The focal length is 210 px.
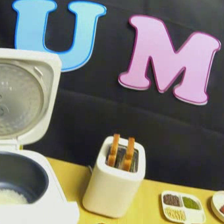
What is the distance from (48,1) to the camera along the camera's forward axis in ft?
2.073

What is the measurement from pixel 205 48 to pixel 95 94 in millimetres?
451

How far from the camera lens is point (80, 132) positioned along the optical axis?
0.743 metres

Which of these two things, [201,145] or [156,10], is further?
[201,145]

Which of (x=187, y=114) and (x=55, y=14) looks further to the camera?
(x=187, y=114)

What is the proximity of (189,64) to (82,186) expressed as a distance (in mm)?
589

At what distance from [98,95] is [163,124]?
0.259 m

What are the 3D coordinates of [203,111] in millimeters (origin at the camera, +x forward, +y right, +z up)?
(745, 349, 10)

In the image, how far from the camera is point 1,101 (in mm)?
393

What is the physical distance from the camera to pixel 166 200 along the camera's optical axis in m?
0.610

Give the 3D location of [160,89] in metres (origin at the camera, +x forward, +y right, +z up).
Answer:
(0.726, 0.173, 0.088)

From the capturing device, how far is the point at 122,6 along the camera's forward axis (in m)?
0.658

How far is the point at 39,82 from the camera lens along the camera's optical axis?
404 mm

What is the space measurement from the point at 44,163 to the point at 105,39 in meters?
0.498

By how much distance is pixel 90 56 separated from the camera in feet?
2.274

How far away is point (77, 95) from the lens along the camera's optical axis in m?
0.716

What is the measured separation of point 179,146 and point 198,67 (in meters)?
0.328

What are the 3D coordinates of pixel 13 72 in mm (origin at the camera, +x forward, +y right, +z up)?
(371, -185, 91)

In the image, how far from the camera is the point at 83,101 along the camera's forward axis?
2.370 ft

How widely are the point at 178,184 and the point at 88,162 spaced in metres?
0.397
